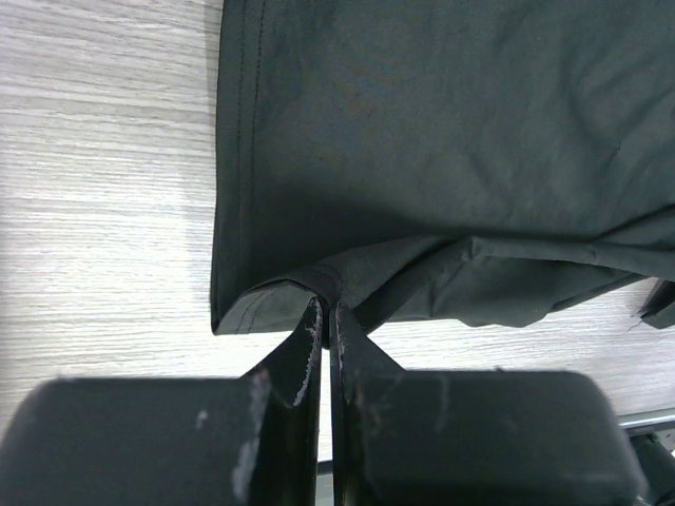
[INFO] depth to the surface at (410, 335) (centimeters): 30.0
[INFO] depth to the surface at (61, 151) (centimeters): 17.5
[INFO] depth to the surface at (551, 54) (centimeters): 22.3
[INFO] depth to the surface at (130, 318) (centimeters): 22.7
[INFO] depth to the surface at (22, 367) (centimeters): 22.4
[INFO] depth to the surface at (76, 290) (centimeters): 21.0
